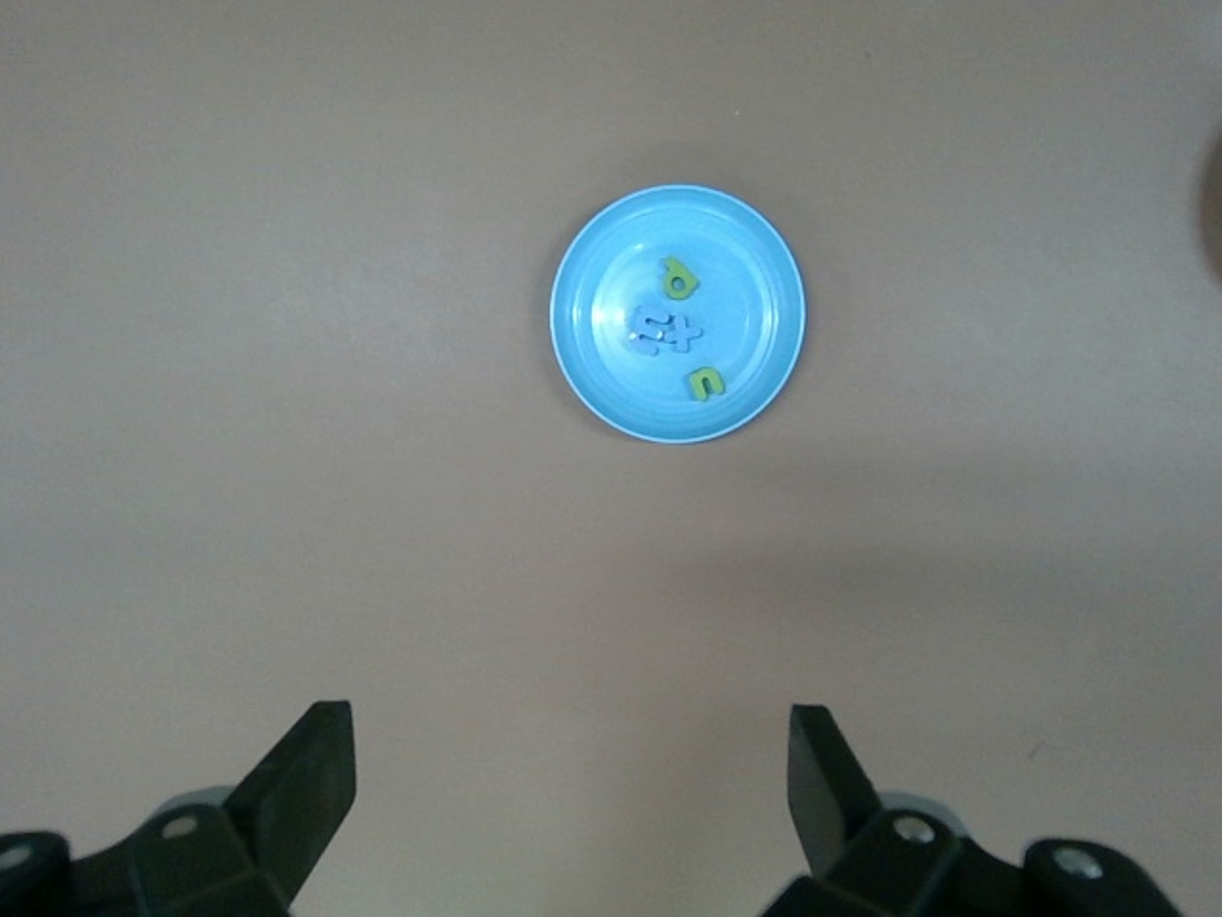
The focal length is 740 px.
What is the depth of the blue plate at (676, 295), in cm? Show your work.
Physical size ≈ 19.8 cm
Edge pixels: (678, 186), (678, 442)
Apparent size = 442 - 186 = 256 px
Distance = focal length × physical size / apparent size = 740 × 19.8 / 256 = 57.2 cm
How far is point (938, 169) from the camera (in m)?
0.587
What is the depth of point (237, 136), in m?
0.591
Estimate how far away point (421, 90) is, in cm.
58.5
